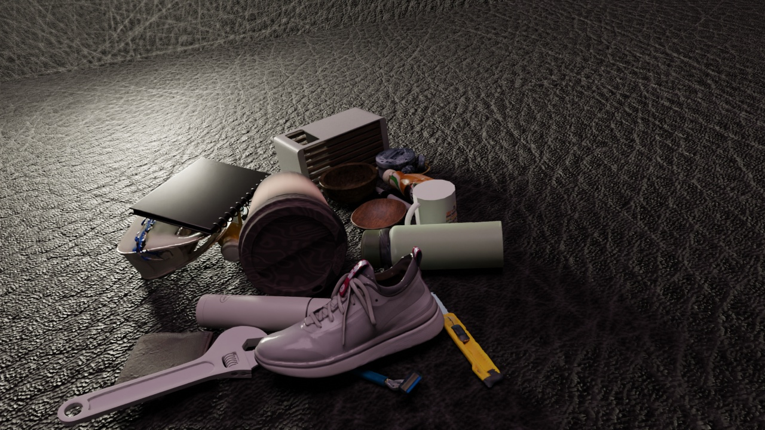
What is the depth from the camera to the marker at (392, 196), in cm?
111.3
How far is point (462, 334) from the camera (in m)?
0.759
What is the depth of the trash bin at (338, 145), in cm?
125.1
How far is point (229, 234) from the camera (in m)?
1.040
